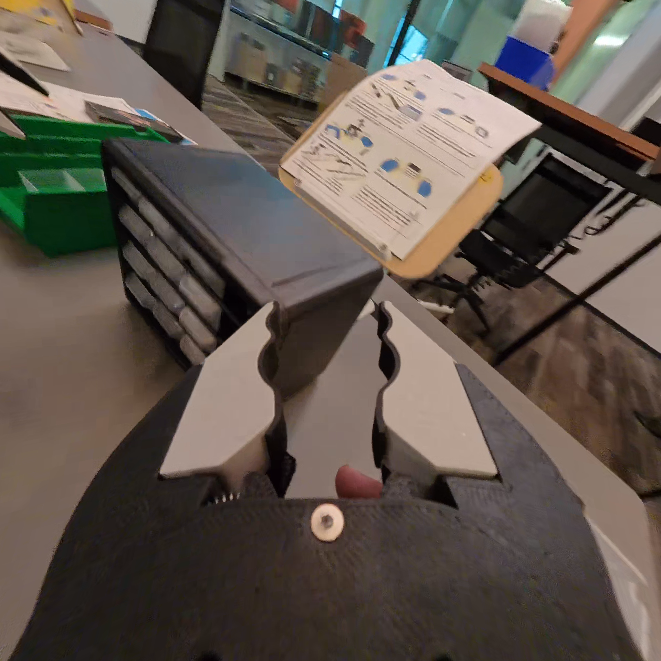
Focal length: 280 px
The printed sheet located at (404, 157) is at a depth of 0.47 meters.
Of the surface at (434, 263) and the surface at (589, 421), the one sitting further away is the surface at (589, 421).
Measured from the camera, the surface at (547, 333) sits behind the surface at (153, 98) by 1.68 meters.
